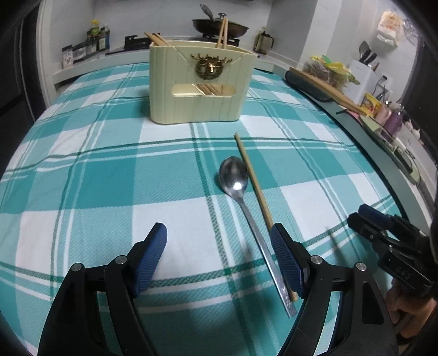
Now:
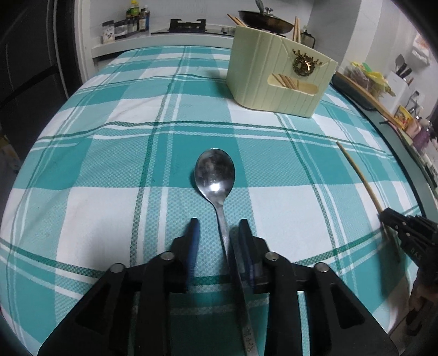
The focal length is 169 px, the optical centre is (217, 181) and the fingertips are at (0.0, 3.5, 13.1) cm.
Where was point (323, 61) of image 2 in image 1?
[233, 58]
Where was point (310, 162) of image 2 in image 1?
[214, 171]
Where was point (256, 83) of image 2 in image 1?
[161, 98]
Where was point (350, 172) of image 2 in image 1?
[276, 174]
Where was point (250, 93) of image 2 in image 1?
[158, 108]
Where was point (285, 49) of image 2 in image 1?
[182, 57]
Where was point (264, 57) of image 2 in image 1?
[163, 71]
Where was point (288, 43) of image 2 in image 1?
[185, 50]
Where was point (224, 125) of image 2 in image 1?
[130, 147]
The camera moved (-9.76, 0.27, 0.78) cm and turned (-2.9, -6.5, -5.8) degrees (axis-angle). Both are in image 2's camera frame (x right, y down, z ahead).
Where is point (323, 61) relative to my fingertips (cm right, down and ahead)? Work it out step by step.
In image 1: (233, 58)
Lens distortion: too large to triangulate
Depth ≈ 16.7 cm
Right of the camera ≈ 15.8 cm
Down from the camera ≈ -17.9 cm
Offset = (right, down, depth) - fingertips = (15.8, -17.9, 16.7) - (0.0, 3.5, 13.1) = (15.8, -21.4, 3.6) cm
Would the fingertips close on that exact spot? no
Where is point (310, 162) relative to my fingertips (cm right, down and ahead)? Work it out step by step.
In image 1: (214, 171)
Lens distortion: too large to triangulate
Depth ≈ 19.1 cm
Right of the camera ≈ 11.9 cm
Down from the camera ≈ -2.4 cm
Offset = (right, down, depth) - fingertips = (11.9, -2.4, 19.1) - (0.0, 3.5, 13.1) = (11.9, -5.9, 6.0) cm
Would the fingertips close on that exact spot? no
